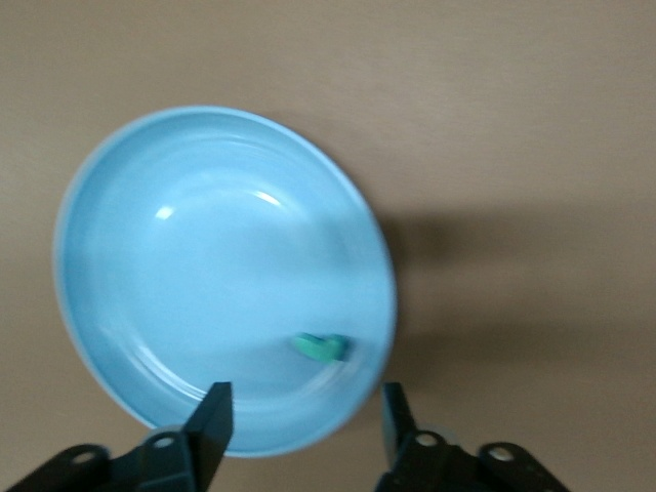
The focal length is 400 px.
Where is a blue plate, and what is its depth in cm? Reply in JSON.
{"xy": [215, 240], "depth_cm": 23.2}
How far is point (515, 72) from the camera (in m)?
0.189
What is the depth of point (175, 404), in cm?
24.7
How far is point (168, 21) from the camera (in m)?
0.217
